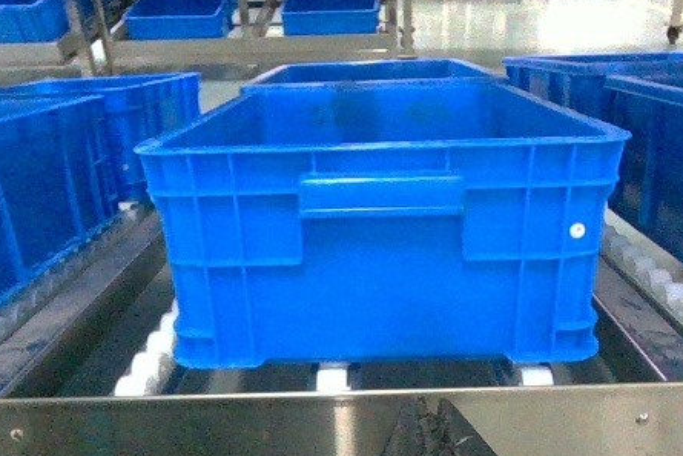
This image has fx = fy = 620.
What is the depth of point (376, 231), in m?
0.410
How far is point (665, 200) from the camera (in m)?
0.664
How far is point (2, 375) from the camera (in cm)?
42.4
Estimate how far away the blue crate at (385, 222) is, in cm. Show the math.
Actual size ~ 29.2 cm
Edges: (164, 227), (602, 218)
Size in the image = sqrt((602 - 164)**2 + (227 - 218)**2) = 438 px
Depth = focal length * actual size / size in the image = 620 * 29.2 / 438 = 41.3 cm
